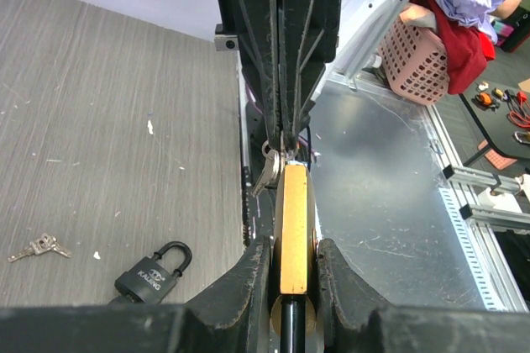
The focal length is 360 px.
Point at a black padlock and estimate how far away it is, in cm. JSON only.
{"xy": [145, 283], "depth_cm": 43.0}
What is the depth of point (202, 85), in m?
0.692
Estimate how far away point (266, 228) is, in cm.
57.9
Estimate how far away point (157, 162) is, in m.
0.559
